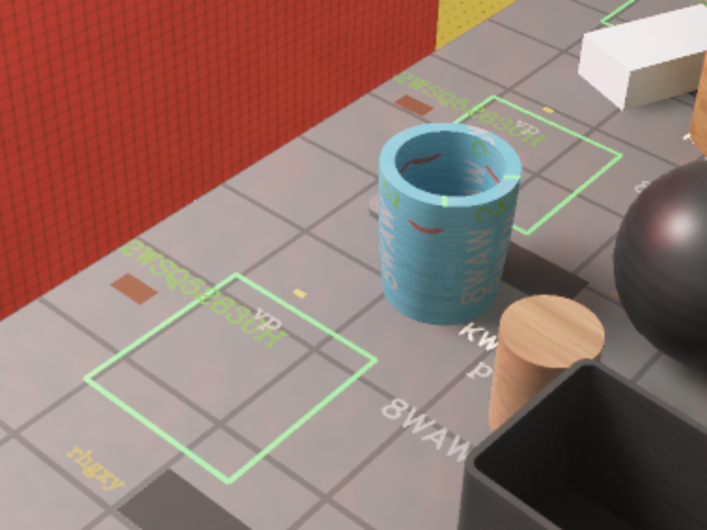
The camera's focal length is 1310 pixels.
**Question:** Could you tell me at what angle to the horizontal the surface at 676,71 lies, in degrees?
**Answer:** ~90°

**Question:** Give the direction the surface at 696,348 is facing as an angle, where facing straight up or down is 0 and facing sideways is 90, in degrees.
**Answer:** ~75°

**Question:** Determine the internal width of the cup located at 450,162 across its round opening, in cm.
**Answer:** ~3.6 cm

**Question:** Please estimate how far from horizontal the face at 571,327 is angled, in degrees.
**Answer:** ~0°

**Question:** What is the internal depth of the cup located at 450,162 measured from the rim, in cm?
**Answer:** ~4.6 cm

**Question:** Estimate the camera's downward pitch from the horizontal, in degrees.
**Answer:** ~41°

